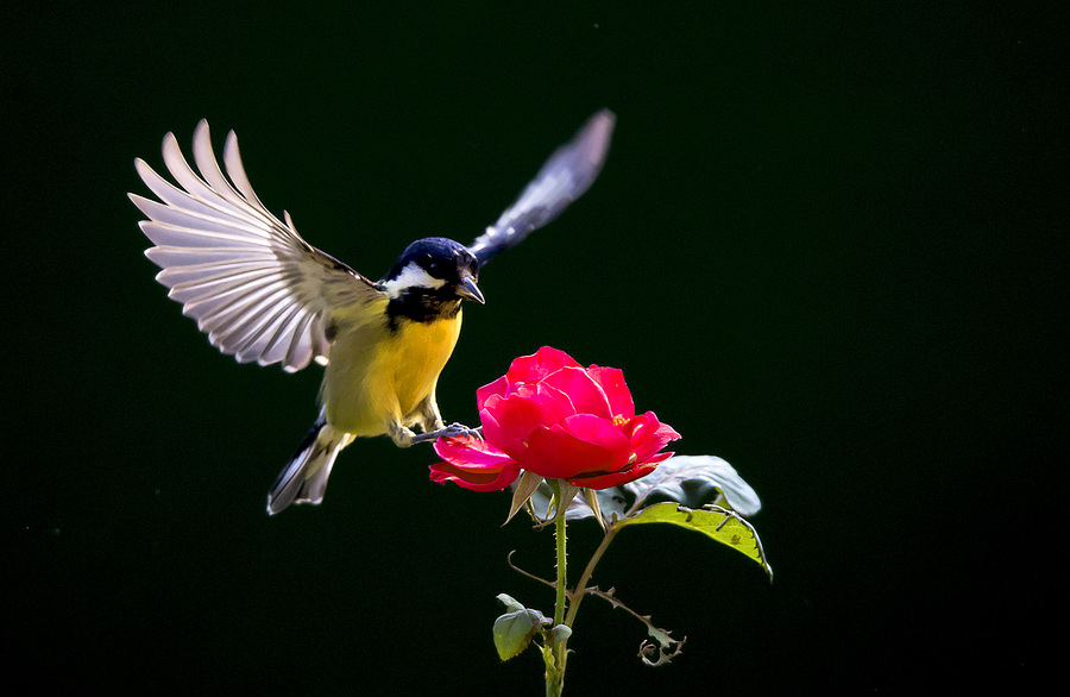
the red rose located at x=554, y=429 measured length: 1.9 inches
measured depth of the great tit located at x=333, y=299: 15.2 inches
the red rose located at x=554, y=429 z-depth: 10.3 inches
